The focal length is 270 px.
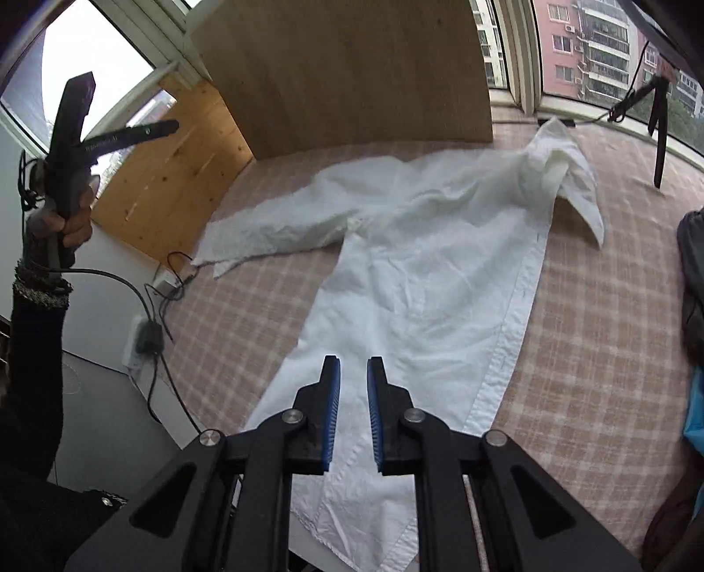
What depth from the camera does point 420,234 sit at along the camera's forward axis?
28.7cm

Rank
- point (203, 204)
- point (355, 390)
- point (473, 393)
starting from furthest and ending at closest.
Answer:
point (203, 204)
point (355, 390)
point (473, 393)

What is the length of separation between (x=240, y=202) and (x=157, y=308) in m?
0.304

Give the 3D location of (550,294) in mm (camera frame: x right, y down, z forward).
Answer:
(191, 1, 214)

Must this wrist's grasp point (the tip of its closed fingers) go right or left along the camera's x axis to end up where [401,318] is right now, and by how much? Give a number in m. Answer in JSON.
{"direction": "right", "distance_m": 0.044}

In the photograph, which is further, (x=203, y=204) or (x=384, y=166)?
(x=203, y=204)

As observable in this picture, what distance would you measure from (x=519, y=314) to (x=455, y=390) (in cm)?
9.0

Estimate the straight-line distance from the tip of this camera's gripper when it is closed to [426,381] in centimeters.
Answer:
12.2

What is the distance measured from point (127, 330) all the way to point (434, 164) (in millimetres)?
689

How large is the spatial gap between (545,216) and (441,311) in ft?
0.559

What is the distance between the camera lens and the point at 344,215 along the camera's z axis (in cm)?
31.7

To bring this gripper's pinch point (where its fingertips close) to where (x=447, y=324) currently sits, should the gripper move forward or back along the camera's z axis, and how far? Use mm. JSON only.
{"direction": "forward", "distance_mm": 111}

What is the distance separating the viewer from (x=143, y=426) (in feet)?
1.601

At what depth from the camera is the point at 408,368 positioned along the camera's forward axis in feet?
0.775

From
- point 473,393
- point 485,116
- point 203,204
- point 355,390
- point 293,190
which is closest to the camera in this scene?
point 473,393

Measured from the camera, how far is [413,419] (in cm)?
7.2

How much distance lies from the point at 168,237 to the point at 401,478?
61.6cm

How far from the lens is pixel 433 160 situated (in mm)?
341

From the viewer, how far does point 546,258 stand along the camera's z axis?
0.750 ft

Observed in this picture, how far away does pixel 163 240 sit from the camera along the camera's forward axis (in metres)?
0.485

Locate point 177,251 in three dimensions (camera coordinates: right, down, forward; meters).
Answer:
(-0.400, -0.093, 0.515)

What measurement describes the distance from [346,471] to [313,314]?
6.53 inches

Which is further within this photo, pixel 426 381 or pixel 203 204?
pixel 203 204

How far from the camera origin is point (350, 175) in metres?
0.354

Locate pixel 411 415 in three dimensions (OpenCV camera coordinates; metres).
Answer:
(0.017, 0.037, 0.074)

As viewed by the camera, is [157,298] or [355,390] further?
[157,298]

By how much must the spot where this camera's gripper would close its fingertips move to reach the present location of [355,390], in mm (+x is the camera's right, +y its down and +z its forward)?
(1, 56, 114)
